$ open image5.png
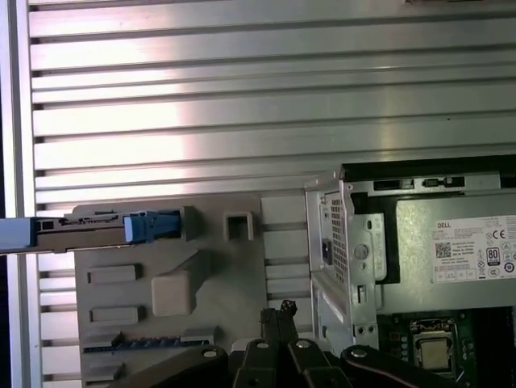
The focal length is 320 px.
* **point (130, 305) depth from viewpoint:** 0.357 m
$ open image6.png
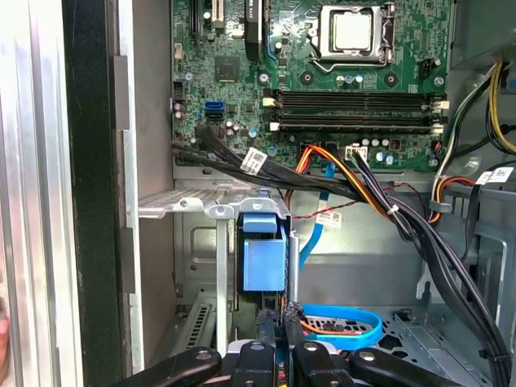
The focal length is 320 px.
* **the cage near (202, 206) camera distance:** 0.157 m
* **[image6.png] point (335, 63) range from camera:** 0.285 m
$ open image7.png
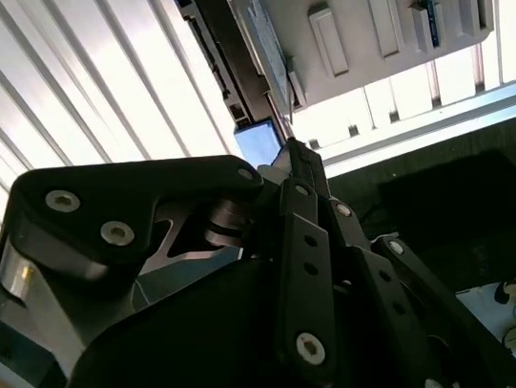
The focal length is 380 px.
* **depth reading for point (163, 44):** 0.321 m
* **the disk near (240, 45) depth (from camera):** 0.172 m
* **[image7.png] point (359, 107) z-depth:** 0.345 m
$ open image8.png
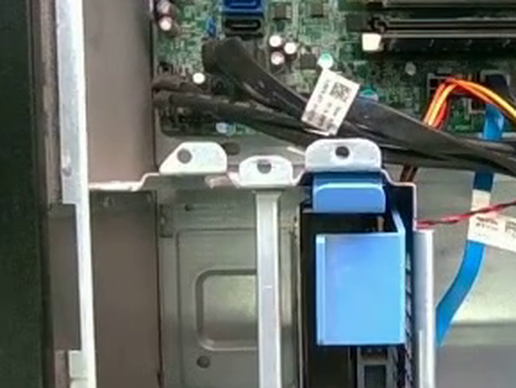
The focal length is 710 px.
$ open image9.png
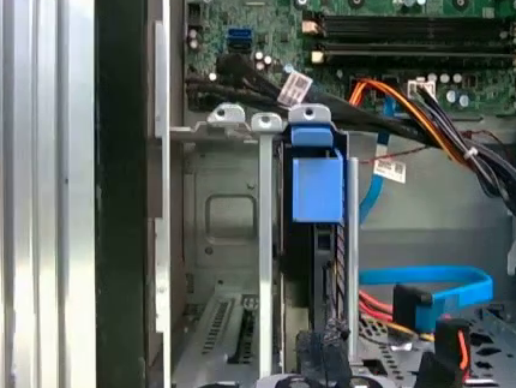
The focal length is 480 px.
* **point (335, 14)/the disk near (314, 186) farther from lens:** point (335, 14)
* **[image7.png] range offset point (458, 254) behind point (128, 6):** 0.722 m
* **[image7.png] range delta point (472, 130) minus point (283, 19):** 0.057 m
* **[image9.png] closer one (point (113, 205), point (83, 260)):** point (113, 205)
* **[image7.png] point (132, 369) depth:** 0.059 m
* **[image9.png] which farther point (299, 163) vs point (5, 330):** point (5, 330)
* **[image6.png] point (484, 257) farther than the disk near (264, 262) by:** 0.139 m
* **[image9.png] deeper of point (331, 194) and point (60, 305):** point (60, 305)
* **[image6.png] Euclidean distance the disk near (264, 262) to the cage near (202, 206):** 0.041 m
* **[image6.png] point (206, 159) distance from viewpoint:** 0.241 m
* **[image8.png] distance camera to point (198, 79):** 0.294 m
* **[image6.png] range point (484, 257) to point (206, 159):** 0.271 m
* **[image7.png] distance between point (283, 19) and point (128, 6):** 0.126 m
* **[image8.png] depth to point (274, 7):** 0.300 m
